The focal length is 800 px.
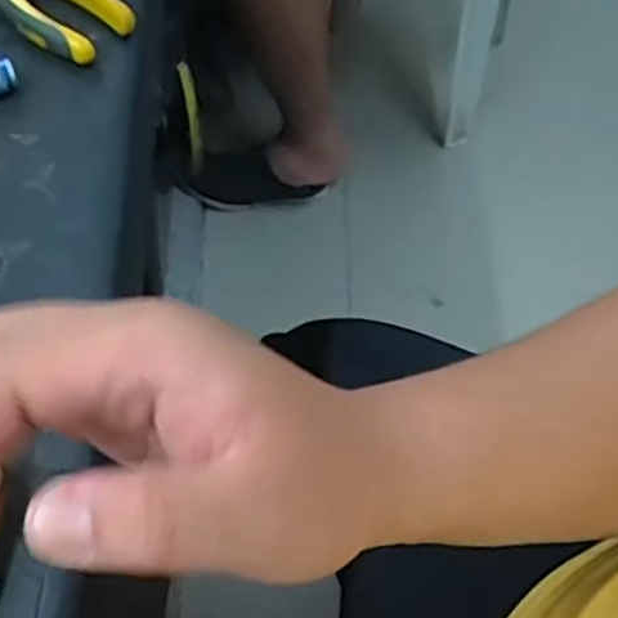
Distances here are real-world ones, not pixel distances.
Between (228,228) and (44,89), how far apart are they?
93.9cm

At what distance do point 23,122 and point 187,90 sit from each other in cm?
41.7

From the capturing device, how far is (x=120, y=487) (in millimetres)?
182

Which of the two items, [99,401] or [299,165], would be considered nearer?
[99,401]

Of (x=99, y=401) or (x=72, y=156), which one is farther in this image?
(x=72, y=156)

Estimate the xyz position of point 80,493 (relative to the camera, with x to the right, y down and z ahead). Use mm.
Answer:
(-55, 44, 185)

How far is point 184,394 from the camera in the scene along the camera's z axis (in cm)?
20.5

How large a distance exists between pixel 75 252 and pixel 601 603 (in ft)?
0.984

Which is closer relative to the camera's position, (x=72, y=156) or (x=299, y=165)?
(x=72, y=156)

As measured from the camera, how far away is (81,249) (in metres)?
0.419

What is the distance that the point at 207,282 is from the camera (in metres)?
1.399

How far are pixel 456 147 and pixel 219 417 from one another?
141.9cm

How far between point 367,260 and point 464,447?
1271 mm

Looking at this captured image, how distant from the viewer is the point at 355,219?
1497mm

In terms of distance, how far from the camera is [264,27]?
1192 millimetres

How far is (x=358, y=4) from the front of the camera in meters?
1.386

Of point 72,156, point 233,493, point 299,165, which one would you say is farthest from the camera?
point 299,165

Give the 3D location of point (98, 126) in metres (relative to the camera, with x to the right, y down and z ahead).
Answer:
(-0.123, -0.105, 0.473)

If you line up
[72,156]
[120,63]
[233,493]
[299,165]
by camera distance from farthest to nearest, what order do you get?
[299,165] → [120,63] → [72,156] → [233,493]

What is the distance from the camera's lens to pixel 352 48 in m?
1.486

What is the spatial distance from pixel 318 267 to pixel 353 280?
0.077 meters

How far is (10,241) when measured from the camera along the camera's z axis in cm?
41.0

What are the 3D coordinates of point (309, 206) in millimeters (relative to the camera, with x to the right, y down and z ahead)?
(-2, -176, 1453)
